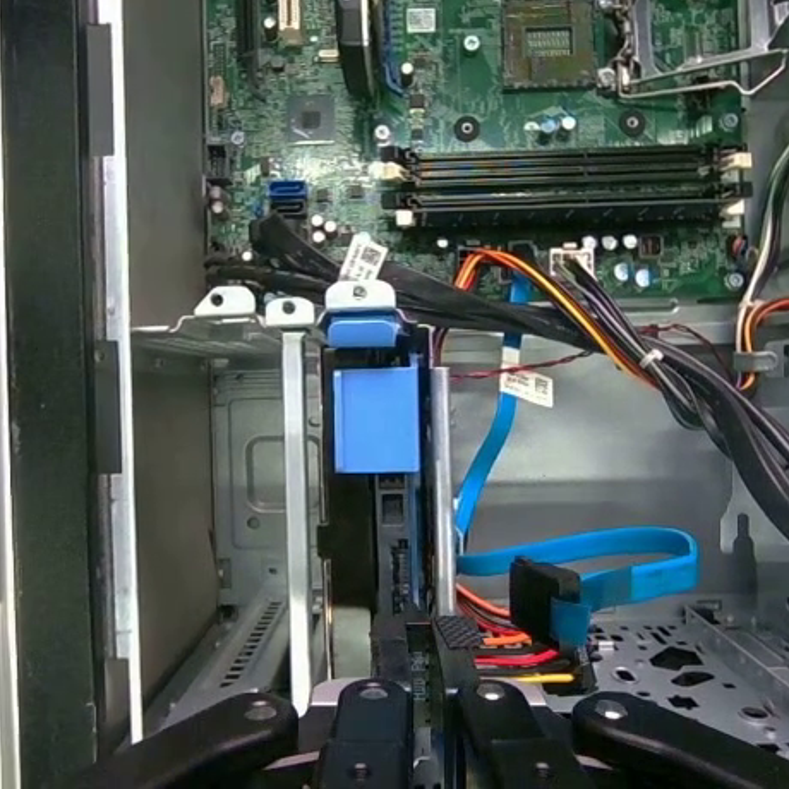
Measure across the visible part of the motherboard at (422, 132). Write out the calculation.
Real span ~ 24.4 cm
Opposite edges: (210, 132), (741, 132)
Apparent span = 741 - 210 = 531 px
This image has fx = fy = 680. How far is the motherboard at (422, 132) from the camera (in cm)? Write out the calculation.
Distance from the camera = focal length * real span / apparent span = 680 * 24.4 / 531 = 31.2 cm
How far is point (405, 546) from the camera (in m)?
0.178
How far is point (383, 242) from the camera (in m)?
0.312
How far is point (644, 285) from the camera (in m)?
0.304
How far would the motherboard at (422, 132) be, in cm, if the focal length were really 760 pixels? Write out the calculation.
Distance from the camera = focal length * real span / apparent span = 760 * 24.4 / 531 = 34.9 cm
